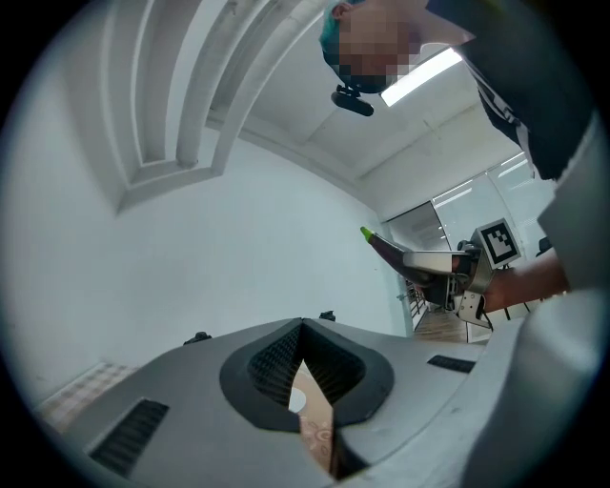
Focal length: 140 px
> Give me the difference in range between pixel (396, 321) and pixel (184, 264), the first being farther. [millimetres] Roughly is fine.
Looks like 1162 mm.
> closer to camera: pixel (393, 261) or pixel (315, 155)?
Pixel (393, 261) is nearer the lens.
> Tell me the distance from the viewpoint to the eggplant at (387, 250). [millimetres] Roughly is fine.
Depth: 228 mm.
